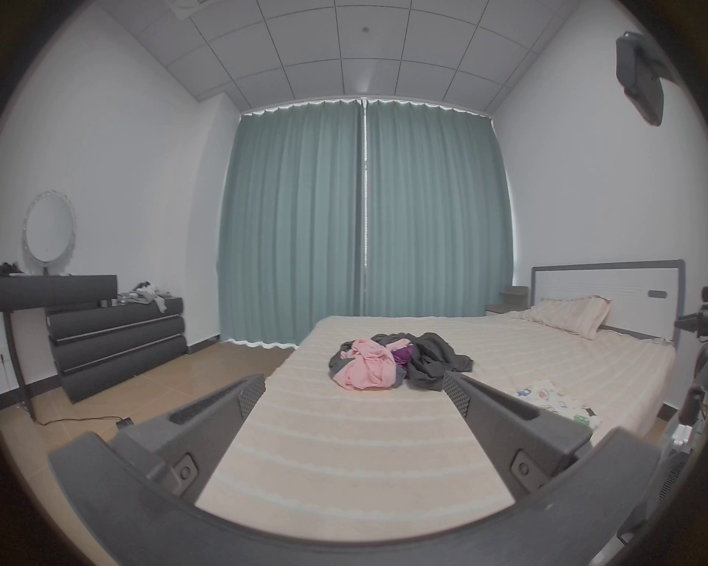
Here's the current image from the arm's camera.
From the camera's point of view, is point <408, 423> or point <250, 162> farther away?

point <250, 162>

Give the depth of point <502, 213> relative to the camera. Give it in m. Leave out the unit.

1.7

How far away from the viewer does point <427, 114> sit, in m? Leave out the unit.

1.7

